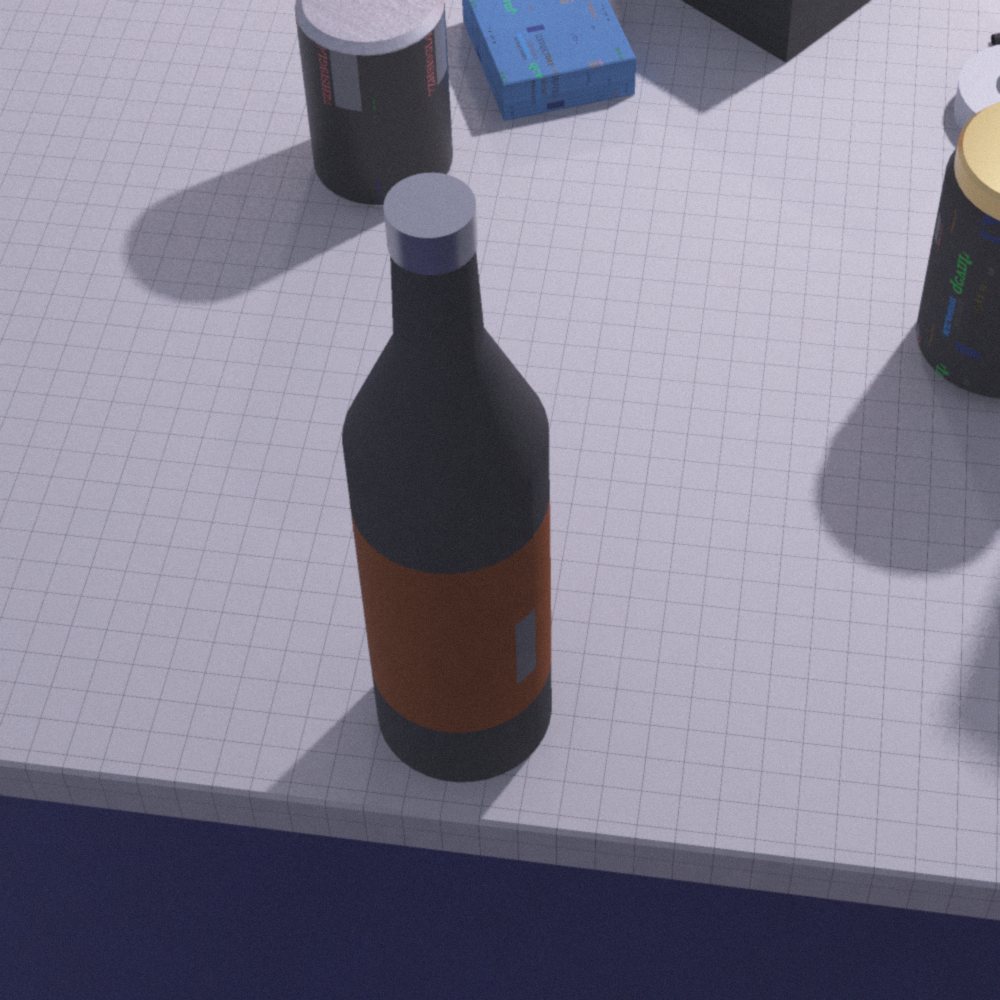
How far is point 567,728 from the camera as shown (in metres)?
0.925

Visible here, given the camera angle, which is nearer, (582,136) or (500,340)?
(500,340)

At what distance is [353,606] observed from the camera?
0.967 meters

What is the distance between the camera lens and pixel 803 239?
3.613 ft

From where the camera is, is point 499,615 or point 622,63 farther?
point 622,63

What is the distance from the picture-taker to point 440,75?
1077 mm

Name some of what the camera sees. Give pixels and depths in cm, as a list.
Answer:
- can [375,92]: 105.7 cm

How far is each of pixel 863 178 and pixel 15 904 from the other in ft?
3.505

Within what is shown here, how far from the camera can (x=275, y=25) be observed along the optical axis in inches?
47.84

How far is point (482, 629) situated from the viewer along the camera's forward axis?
0.822 metres

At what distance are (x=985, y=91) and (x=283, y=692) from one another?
504 mm

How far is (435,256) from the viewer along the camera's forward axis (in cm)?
69.3

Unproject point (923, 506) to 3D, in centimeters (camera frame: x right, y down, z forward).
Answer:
(19.6, 0.3, 99.4)

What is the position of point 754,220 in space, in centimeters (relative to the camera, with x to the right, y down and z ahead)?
(13.2, -14.4, 111.1)

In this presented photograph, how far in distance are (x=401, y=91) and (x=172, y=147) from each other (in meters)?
0.159

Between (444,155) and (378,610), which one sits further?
(444,155)

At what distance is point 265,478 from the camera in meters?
1.013

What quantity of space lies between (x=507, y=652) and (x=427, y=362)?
0.156 meters
